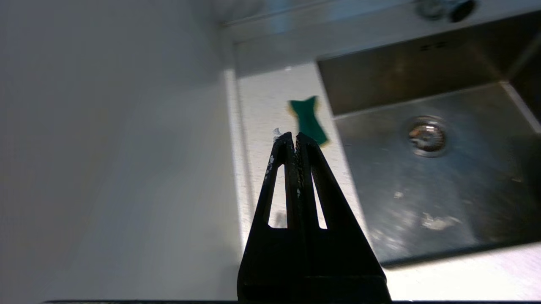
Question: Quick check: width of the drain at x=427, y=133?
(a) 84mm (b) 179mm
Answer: a

